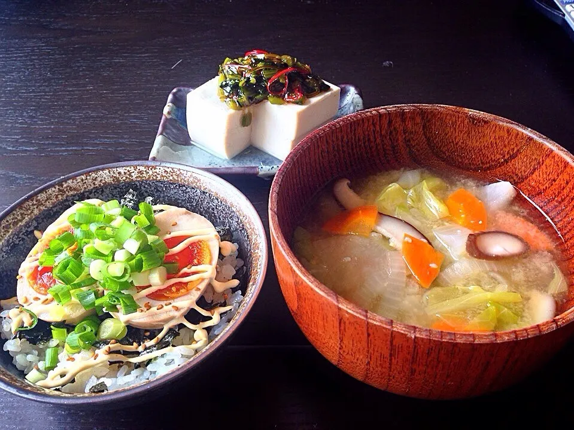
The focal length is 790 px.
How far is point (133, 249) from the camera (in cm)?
29.8
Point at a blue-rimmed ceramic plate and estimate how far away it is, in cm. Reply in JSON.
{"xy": [205, 161], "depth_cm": 40.9}
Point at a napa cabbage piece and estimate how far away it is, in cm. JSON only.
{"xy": [471, 300], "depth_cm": 27.3}
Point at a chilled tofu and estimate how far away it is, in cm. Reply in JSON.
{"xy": [260, 121], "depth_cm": 40.6}
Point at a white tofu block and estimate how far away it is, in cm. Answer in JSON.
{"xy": [291, 121], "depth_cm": 39.5}
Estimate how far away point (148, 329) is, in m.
0.300
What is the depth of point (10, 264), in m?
0.317
